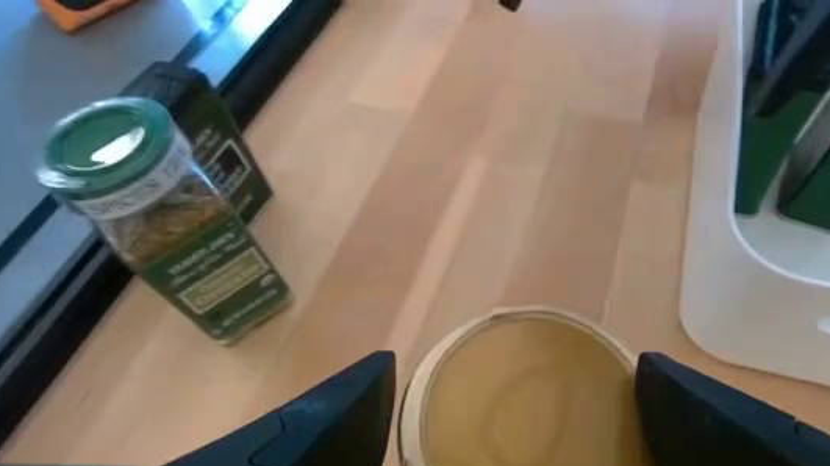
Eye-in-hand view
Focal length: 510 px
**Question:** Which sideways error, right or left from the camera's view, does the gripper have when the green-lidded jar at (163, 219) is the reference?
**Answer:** right

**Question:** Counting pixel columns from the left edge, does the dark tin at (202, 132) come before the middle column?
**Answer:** yes

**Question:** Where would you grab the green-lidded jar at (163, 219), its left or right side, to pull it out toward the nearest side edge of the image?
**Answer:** left

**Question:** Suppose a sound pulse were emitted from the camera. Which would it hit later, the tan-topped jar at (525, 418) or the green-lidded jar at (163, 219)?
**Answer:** the green-lidded jar

